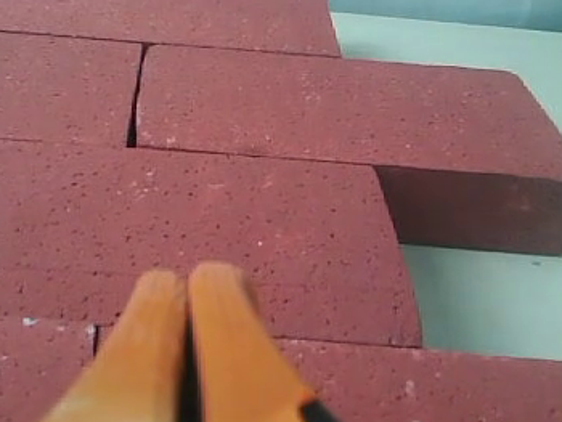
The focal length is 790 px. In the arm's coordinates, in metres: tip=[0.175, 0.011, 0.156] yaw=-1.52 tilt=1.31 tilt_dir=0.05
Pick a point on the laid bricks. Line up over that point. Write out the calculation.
Laid bricks: pixel (118, 231)
Where the gripper would land: below the picture
Gap right in the picture ≈ -0.024 m
Gap up in the picture ≈ 0.170 m
Picture right, in the arm's axes = (cos(yaw), sin(yaw)) = (cos(-1.52), sin(-1.52)) = (0.051, -0.999)
Picture up, in the arm's axes = (-sin(yaw), cos(yaw)) = (0.999, 0.051)
Move = gap right * picture right + gap up * picture up = -0.024 * (0.051, -0.999) + 0.170 * (0.999, 0.051) = (0.169, 0.033) m
Goal = tip + move = (0.175, 0.011) + (0.169, 0.033) = (0.344, 0.044) m
Length of the move = sqrt(0.169^2 + 0.033^2) = 0.172 m
Lined up to begin with (within 0.02 m)? 0.172 >= 0.02, so no
